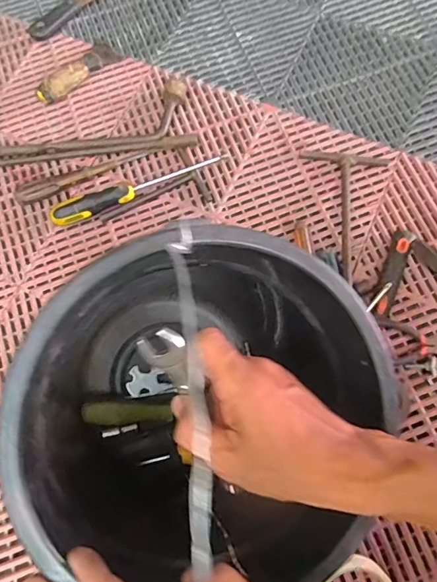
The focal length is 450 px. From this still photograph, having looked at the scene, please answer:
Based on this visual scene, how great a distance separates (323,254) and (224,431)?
325 millimetres

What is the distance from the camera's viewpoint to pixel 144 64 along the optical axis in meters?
0.721

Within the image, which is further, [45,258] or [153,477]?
[45,258]

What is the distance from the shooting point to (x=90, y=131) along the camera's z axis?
0.679 m

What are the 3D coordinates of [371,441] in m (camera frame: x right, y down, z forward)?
(0.098, 0.096, 0.289)

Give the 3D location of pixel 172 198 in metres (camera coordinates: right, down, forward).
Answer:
(-0.065, -0.130, 0.639)

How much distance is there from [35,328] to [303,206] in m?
0.444

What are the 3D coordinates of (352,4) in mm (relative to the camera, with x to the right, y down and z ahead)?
(221, -473, 746)

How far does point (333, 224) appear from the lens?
0.611 metres

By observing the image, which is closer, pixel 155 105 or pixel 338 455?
pixel 338 455

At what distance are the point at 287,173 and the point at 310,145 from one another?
0.058 metres

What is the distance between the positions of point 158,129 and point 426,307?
45.3 cm

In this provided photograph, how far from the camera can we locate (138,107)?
691 mm

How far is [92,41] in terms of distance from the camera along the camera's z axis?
74.2cm

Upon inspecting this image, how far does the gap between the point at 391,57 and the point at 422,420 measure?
547 mm

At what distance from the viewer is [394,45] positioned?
28.03 inches

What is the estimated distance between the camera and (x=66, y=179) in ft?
2.051

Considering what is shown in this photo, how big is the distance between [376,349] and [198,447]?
19.5 cm

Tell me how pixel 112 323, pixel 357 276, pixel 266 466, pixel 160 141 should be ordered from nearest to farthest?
pixel 266 466, pixel 112 323, pixel 357 276, pixel 160 141

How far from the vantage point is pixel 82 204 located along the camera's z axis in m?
0.612

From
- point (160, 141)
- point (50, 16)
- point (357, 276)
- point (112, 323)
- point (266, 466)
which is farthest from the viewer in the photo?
point (50, 16)

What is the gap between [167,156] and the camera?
65.9 centimetres

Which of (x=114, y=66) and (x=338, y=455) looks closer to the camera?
(x=338, y=455)
